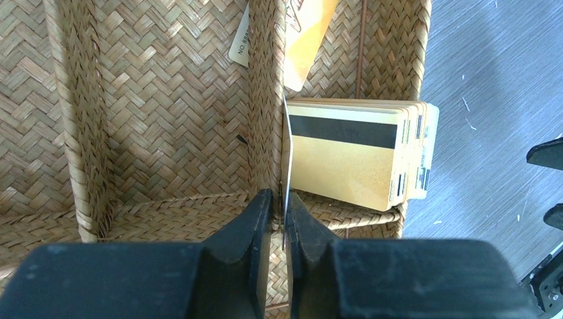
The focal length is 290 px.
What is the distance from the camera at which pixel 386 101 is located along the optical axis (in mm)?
163

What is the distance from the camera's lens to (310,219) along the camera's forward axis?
0.333 feet

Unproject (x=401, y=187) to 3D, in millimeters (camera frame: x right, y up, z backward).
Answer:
(66, -15, -158)

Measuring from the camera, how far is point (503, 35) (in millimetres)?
253

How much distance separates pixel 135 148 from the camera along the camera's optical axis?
0.175 m

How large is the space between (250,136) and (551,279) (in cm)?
44.3

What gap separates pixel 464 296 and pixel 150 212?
176 mm

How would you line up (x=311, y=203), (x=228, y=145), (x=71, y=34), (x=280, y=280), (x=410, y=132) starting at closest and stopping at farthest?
(x=71, y=34) < (x=410, y=132) < (x=311, y=203) < (x=228, y=145) < (x=280, y=280)

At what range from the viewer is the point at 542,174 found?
12.73 inches

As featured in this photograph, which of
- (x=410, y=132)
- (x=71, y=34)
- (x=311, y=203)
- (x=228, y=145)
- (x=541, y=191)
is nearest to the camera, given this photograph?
(x=71, y=34)

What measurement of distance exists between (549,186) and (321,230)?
38.6cm

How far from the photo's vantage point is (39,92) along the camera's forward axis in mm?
153

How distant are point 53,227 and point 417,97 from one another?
21.7cm

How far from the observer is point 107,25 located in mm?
154

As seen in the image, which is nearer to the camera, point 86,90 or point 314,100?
point 86,90

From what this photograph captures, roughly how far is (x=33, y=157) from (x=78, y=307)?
0.577ft

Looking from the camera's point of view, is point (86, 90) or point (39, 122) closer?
point (86, 90)

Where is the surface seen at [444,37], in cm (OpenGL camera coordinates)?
(13.1, 9.8, -23.2)

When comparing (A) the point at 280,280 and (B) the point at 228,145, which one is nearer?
(B) the point at 228,145

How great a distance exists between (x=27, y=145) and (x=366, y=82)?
0.694ft

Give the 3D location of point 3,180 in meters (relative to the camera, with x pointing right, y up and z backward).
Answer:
(-0.153, -0.011, -0.158)

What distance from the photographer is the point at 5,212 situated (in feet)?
0.533

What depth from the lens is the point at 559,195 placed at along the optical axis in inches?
13.59
